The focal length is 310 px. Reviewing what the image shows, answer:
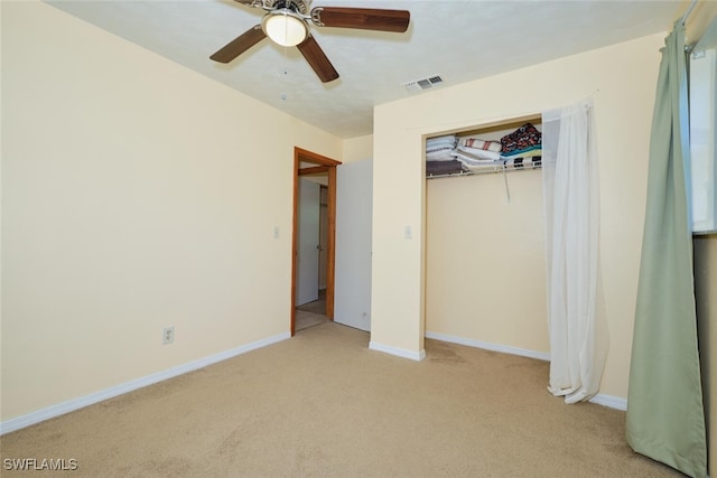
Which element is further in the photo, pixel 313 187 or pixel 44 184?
pixel 313 187

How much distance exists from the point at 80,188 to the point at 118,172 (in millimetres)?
243

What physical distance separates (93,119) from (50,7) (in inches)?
24.8

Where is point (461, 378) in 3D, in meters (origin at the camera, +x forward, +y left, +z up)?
(2.46, -0.81, -1.11)

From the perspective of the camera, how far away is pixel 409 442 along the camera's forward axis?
1.68 m

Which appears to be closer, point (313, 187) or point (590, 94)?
point (590, 94)

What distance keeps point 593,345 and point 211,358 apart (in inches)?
115

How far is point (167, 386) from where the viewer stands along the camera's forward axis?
2.26 metres

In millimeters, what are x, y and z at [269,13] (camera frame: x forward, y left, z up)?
(1355, 389, 983)

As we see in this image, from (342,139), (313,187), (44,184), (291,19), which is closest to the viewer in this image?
(291,19)

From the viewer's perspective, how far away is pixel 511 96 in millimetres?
2449

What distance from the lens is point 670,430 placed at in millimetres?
1512

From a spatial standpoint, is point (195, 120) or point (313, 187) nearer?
point (195, 120)

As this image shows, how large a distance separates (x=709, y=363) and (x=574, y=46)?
2.03 m

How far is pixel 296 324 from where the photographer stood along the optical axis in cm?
391

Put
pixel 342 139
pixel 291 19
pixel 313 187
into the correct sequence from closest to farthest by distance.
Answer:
pixel 291 19
pixel 342 139
pixel 313 187

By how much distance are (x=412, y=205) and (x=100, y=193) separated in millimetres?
2367

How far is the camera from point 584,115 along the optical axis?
215 centimetres

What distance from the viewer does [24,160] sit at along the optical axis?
1.76 meters

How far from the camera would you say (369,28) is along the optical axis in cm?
144

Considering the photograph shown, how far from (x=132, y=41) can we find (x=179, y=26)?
1.54ft

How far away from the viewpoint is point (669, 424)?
1516mm

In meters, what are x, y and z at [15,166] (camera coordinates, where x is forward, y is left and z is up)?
(1.73, 1.91, 0.41)
